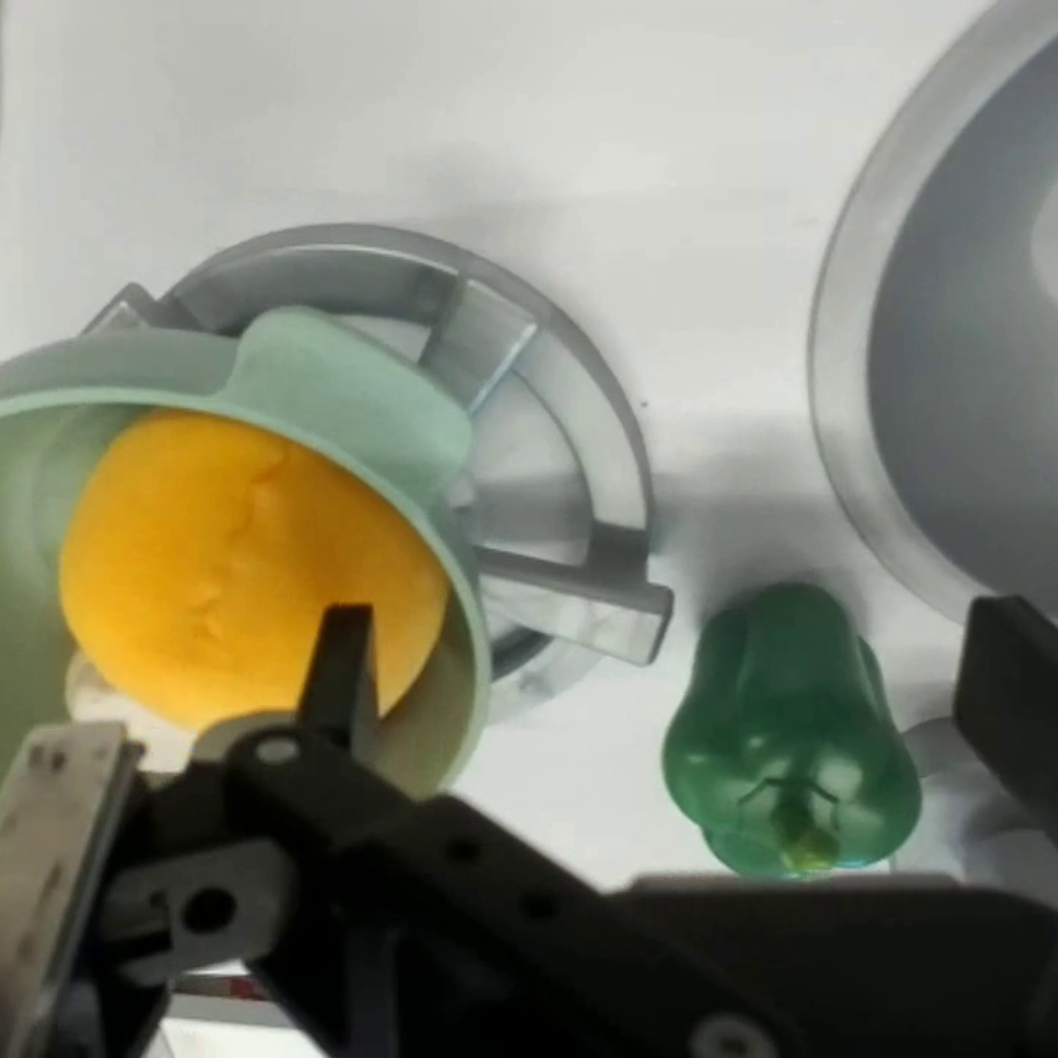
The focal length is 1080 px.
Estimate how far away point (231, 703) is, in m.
0.179
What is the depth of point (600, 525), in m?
0.231
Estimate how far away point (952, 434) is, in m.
0.223
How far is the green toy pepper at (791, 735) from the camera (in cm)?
20.9
